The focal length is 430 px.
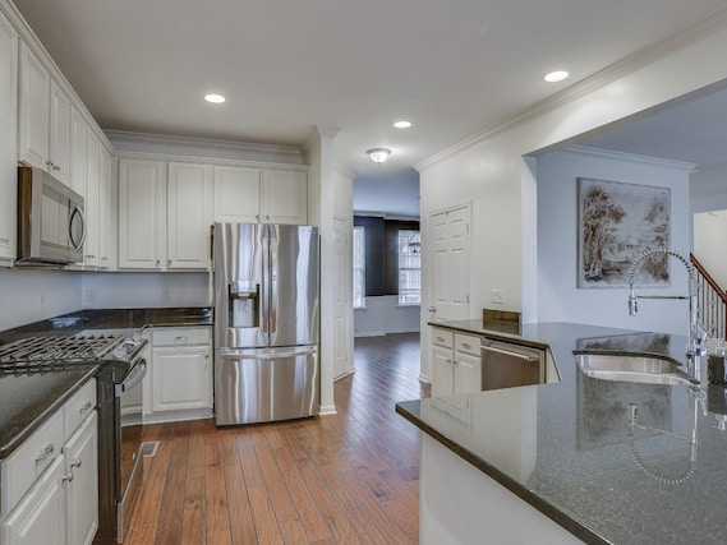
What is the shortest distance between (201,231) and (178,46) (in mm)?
1859

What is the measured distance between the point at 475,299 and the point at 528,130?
1.56 metres

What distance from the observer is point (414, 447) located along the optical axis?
3211 mm

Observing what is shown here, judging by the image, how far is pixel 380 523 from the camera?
2228mm

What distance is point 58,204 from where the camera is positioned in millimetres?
2150

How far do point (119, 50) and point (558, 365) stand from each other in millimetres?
2966

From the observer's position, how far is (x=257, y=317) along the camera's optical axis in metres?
3.70

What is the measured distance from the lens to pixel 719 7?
2.08 metres

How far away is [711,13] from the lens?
6.98 ft

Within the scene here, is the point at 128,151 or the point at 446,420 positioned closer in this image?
the point at 446,420

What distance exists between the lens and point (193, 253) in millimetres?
4009

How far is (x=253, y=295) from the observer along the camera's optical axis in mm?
3692

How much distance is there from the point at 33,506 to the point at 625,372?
2.48m

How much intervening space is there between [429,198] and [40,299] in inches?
148

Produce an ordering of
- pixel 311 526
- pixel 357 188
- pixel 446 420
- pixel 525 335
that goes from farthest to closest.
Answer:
pixel 357 188, pixel 525 335, pixel 311 526, pixel 446 420

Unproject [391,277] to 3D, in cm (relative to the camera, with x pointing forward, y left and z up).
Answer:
(927, -60, -11)

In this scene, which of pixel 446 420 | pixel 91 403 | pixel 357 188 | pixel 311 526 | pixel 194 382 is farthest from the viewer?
pixel 357 188

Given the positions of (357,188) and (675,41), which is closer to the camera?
(675,41)

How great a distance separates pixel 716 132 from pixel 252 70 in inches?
160

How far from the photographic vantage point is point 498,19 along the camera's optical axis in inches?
87.7

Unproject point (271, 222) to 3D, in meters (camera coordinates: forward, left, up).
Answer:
(4.19, 0.91, 0.49)

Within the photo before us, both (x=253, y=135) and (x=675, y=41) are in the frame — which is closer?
(x=675, y=41)

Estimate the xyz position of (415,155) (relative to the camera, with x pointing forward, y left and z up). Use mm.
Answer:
(4735, -574, 1295)
